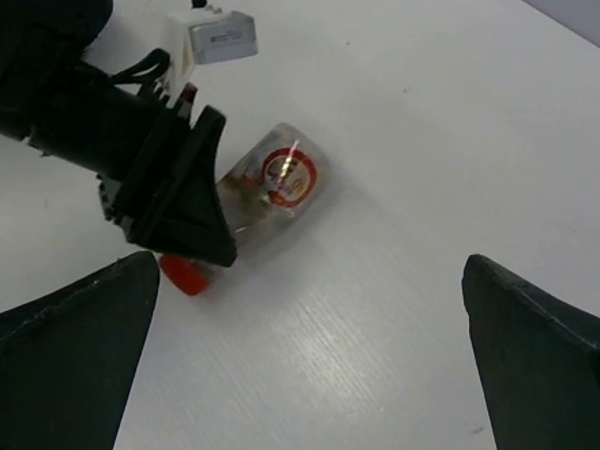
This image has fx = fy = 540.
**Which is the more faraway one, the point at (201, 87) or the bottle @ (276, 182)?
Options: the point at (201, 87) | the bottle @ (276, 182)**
the point at (201, 87)

